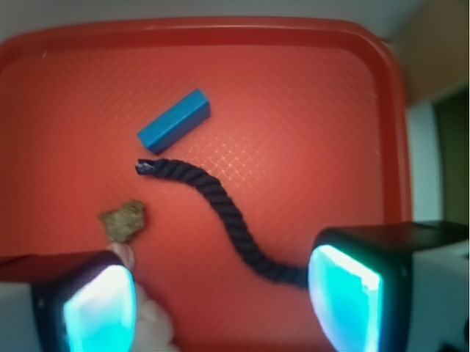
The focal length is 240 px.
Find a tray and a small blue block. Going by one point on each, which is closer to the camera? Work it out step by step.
Tray: at (302, 138), depth ~ 21.3 cm
Small blue block: at (164, 132), depth ~ 18.8 cm
Comparison: 18.8 < 21.3
Closer to the camera: small blue block
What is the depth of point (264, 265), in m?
0.19
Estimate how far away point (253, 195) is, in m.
0.21
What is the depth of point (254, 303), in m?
0.20
